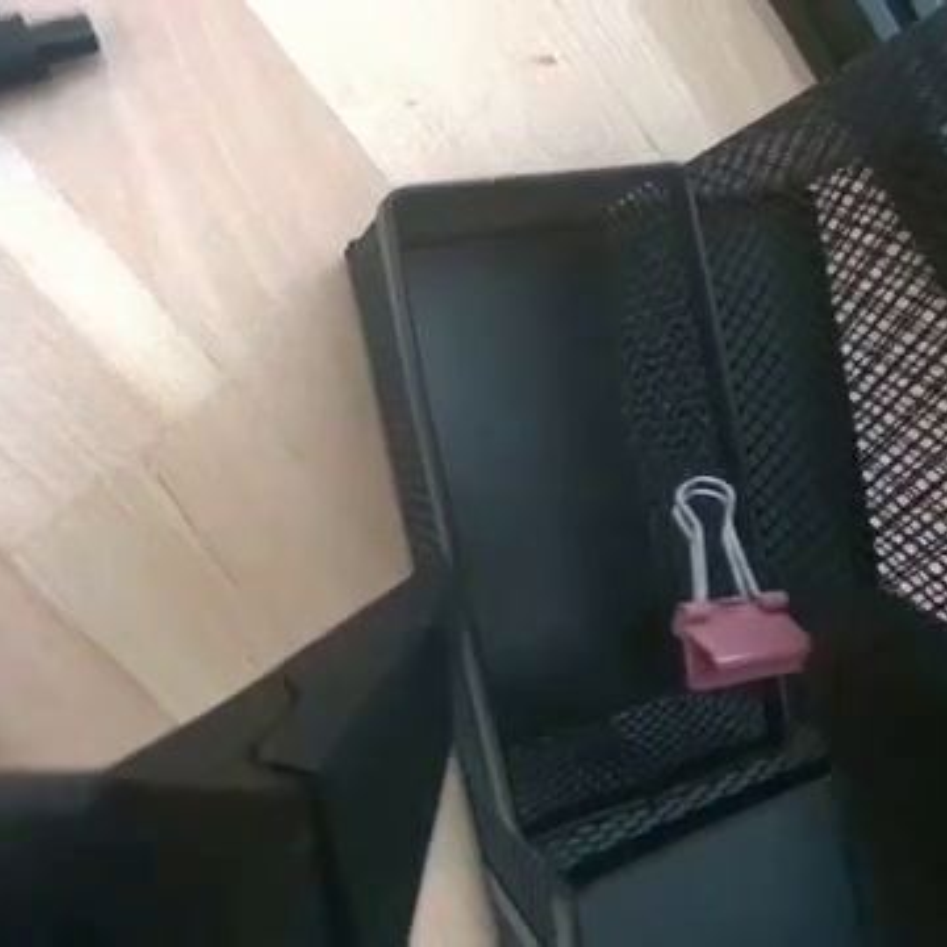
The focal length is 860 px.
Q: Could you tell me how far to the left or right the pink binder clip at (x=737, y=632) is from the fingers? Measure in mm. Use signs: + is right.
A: +13
